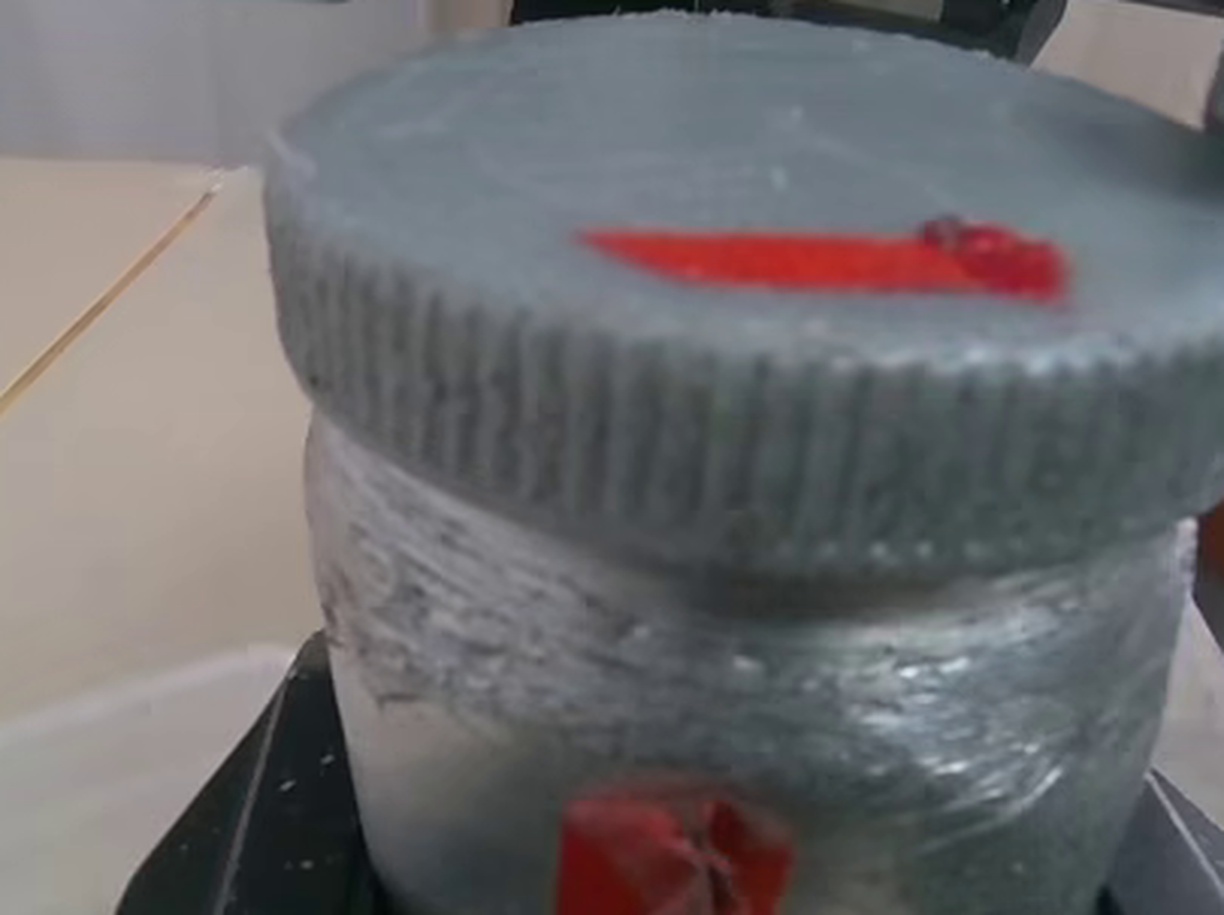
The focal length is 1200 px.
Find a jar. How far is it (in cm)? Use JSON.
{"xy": [751, 774], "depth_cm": 5.3}
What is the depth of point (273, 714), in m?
0.076
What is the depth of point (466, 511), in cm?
5.3
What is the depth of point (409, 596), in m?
0.056
